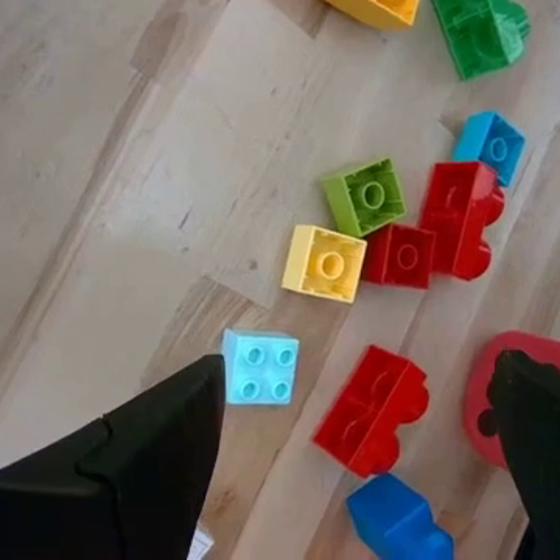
* **required jaw opening for the yellow studded block @ column 324, row 266:** 1.4 in.
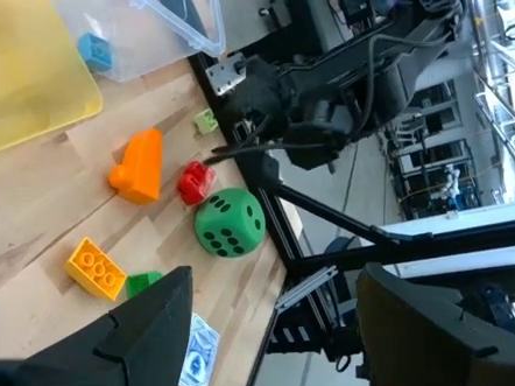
* **required jaw opening for the green die @ column 230, row 217:** 4.1 in.
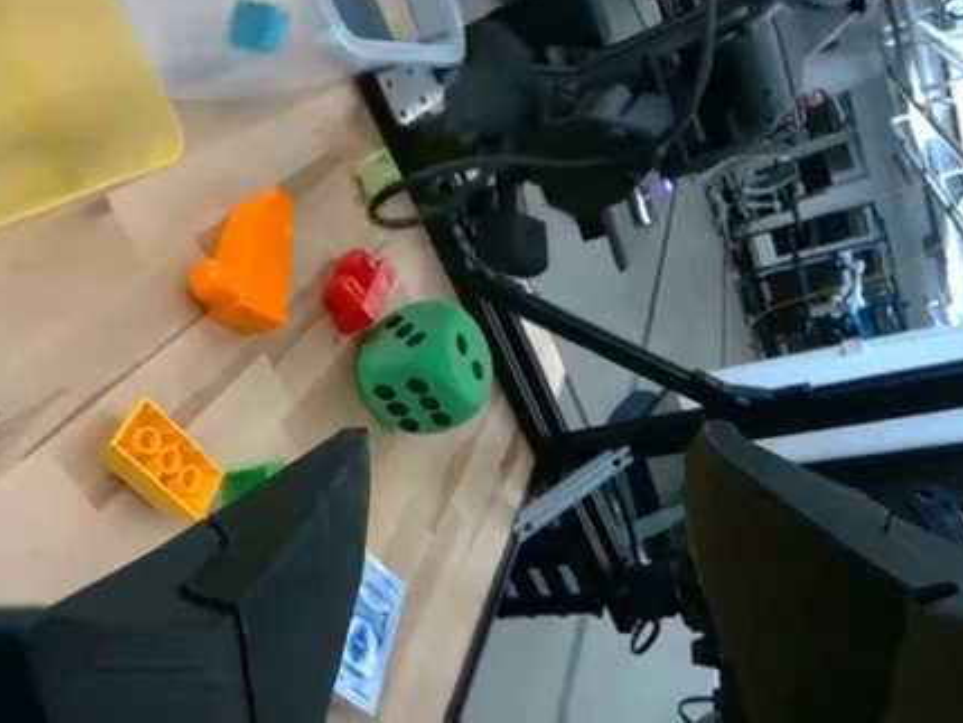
* **required jaw opening for the green block @ column 422, row 361:** 4.1 in.
